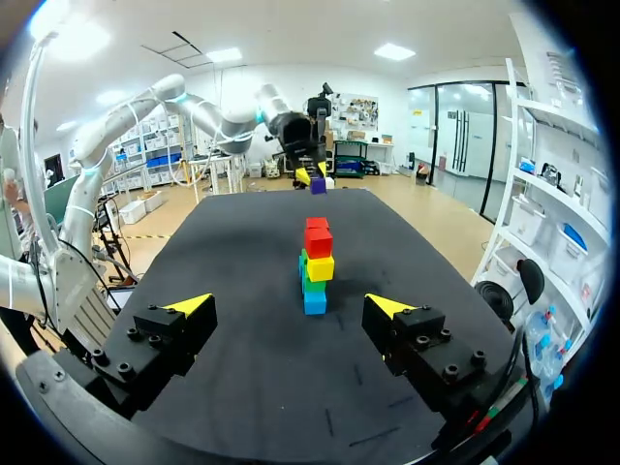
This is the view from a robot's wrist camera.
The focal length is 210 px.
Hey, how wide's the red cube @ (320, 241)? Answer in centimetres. 3.5 centimetres
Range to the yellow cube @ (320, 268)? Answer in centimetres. 26.2 centimetres
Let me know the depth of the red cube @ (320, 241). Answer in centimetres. 25.6 centimetres
